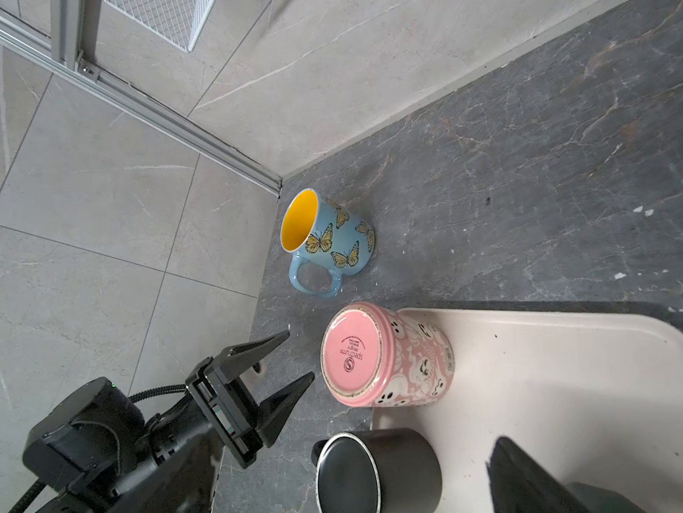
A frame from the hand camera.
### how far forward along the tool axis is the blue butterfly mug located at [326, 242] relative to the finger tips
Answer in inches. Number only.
12.4

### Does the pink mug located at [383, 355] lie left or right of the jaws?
right

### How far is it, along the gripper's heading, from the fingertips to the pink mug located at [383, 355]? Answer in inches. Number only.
5.2

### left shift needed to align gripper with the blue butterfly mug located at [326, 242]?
yes

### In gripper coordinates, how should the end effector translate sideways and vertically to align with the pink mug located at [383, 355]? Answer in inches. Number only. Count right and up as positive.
[1.1, -3.1]

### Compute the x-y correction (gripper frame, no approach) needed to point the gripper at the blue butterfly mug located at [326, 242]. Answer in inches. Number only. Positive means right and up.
[-1.1, -2.3]

